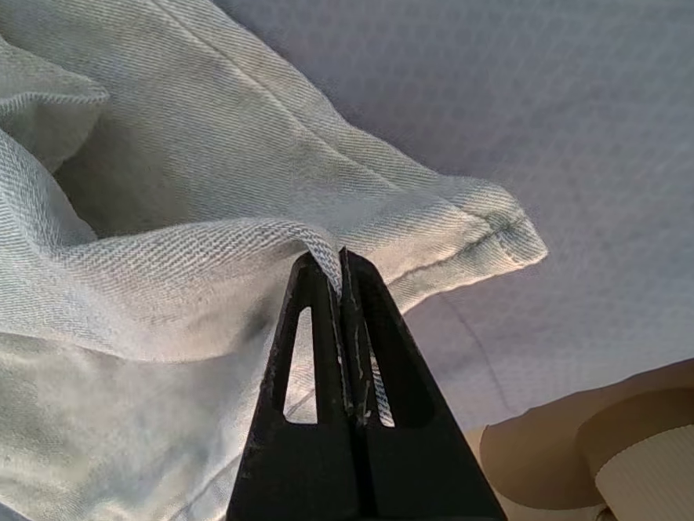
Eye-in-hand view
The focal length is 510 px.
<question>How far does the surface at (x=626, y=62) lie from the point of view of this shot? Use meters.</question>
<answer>approx. 0.211 meters</answer>
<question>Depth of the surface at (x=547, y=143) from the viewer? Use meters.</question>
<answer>approx. 0.222 meters</answer>
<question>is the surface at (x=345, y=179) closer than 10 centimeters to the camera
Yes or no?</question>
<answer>no</answer>
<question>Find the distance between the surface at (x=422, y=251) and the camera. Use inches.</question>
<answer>approx. 7.4 inches</answer>
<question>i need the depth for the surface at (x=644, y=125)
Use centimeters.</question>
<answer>approx. 22.3 centimeters</answer>
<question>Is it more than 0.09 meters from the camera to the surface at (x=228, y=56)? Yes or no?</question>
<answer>yes</answer>
